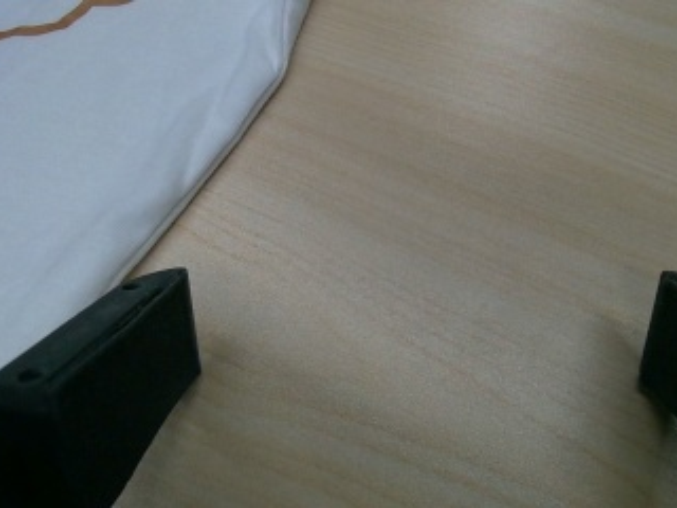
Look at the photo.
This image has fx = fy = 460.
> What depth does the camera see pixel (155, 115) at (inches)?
5.1
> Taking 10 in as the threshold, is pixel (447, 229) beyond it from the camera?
No.
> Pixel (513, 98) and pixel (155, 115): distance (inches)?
4.0
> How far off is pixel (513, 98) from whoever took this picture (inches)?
5.1
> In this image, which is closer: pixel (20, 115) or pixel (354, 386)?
pixel (354, 386)
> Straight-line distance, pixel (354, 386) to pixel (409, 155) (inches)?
2.4
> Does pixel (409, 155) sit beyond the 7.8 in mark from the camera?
No.
